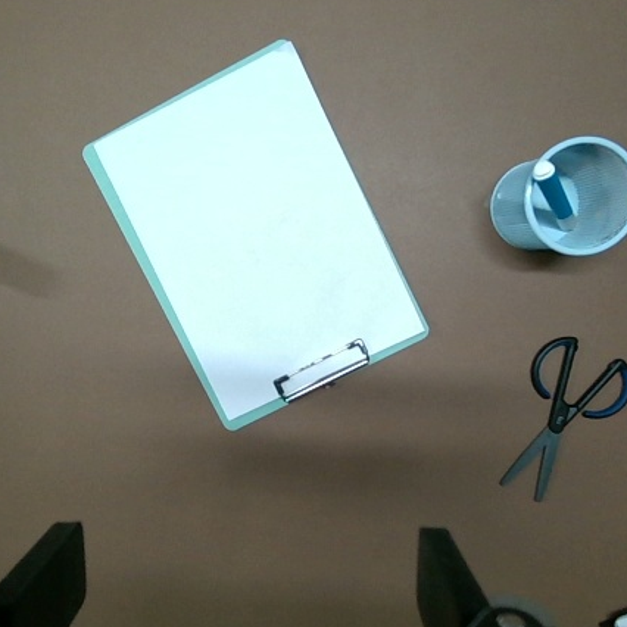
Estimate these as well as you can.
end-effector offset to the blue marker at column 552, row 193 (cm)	right: 22.0 / up: 13.7 / forward: 30.3
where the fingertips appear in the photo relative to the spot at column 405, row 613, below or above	above
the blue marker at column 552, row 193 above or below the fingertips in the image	above
